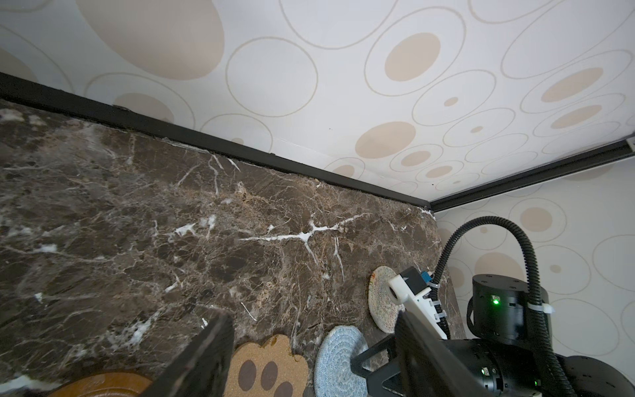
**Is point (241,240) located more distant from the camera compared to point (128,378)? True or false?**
true

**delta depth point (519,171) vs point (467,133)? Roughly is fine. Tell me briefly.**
17 cm farther.

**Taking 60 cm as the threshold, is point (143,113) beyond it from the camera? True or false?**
false

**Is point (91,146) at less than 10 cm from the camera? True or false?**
false

